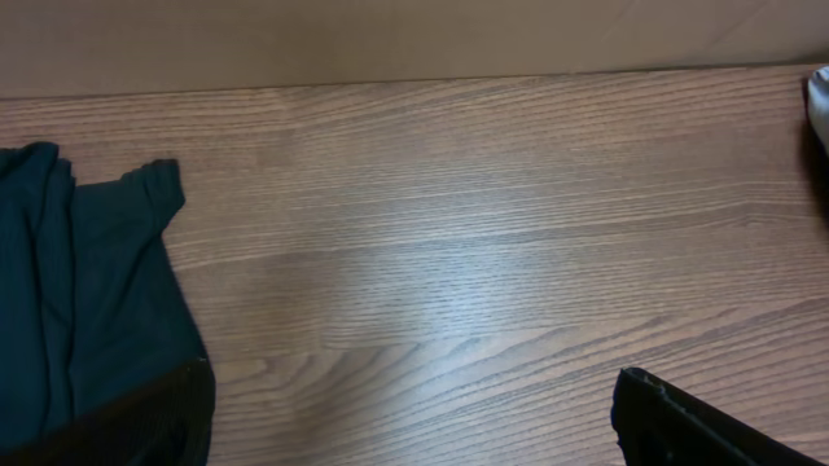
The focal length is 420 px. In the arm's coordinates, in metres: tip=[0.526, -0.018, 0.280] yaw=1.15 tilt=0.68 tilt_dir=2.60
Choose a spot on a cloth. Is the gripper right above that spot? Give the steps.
Cloth: at (99, 332)
Spot straight below the gripper: (381, 340)
Offset right in the picture ≈ -0.231 m
Offset up in the picture ≈ 0.005 m
Picture right, in the arm's axes = (cos(yaw), sin(yaw)) = (cos(1.15), sin(1.15)) = (0.408, 0.913)
Picture up, in the arm's axes = (-sin(yaw), cos(yaw)) = (-0.913, 0.408)
Move = offset right × picture right + offset up × picture up = -0.231 × (0.408, 0.913) + 0.005 × (-0.913, 0.408) = (-0.099, -0.209) m
Goal = tip + move = (0.526, -0.018) + (-0.099, -0.209) = (0.427, -0.227) m
Distance to move = √((-0.099)² + (-0.209)²) = 0.231 m
Lined up (within 0.02 m)? 0.231 ≥ 0.02, so no
